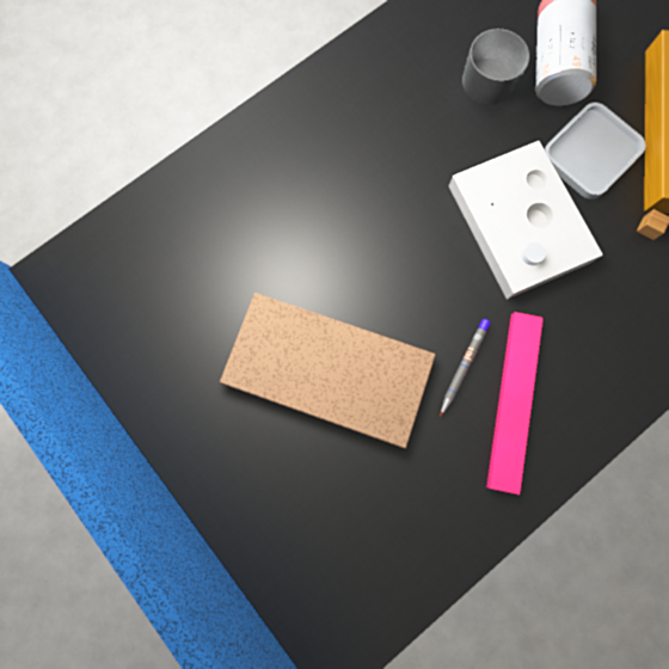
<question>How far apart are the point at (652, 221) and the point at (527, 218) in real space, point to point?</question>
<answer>14 centimeters</answer>
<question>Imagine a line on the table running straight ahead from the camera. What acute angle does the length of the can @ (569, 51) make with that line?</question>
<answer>6 deg</answer>
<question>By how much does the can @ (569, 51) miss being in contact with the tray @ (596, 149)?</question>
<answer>1 centimeter</answer>
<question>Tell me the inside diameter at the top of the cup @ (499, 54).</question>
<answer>7 centimeters</answer>
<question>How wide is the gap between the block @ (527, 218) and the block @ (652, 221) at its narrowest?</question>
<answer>7 centimeters</answer>
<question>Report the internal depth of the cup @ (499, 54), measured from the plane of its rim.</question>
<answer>5 centimeters</answer>
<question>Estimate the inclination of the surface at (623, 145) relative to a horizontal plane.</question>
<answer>0 deg</answer>
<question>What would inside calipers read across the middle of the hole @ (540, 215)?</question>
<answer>3 centimeters</answer>
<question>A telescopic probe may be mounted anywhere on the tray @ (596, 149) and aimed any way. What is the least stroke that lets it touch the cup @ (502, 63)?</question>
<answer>8 centimeters</answer>
